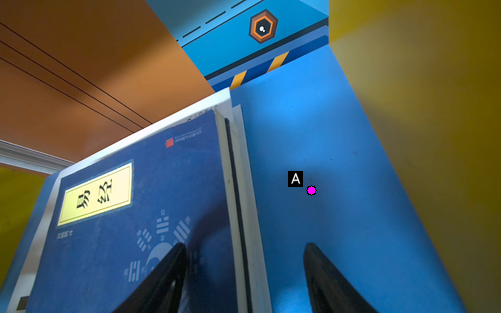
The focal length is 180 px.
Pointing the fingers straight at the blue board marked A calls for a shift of 4.9 centimetres to the right and 0.9 centimetres up.
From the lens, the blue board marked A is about 12.5 centimetres away.
